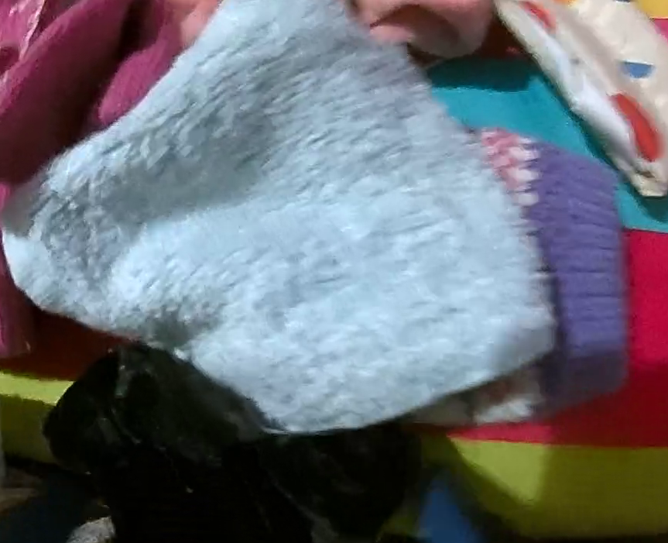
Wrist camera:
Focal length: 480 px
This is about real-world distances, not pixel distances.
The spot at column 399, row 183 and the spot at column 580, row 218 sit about 4.6 cm from each other.
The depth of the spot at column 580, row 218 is 10.0 cm.
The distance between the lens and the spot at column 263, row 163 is 9.0 cm.
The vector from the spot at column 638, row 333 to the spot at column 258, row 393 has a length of 11.1 cm.
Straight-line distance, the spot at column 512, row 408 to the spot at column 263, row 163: 7.7 cm.
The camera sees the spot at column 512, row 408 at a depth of 10.3 cm.
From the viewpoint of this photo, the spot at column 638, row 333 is 12.0 cm away.
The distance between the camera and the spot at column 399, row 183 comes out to 9.1 cm.
